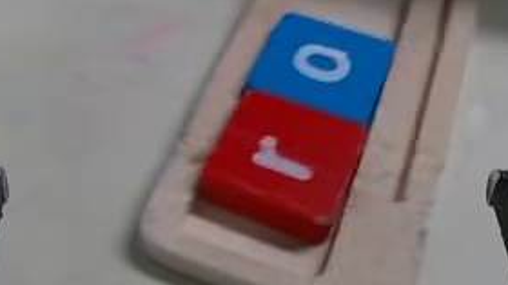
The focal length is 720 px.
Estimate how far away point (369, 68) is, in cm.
18.6
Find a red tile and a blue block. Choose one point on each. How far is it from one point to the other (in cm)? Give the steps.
Red tile: pixel (282, 166), depth ~ 16.4 cm
Blue block: pixel (322, 66), depth ~ 18.5 cm
Gap in the image plane ~ 2.8 cm
Depth gap = 18.5 - 16.4 = 2.1 cm
Distance = sqrt(gap in the image plane**2 + depth gap**2) = sqrt(2.8**2 + 2.1**2) = 3.5 cm
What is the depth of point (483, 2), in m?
0.22
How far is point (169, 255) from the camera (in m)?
0.15
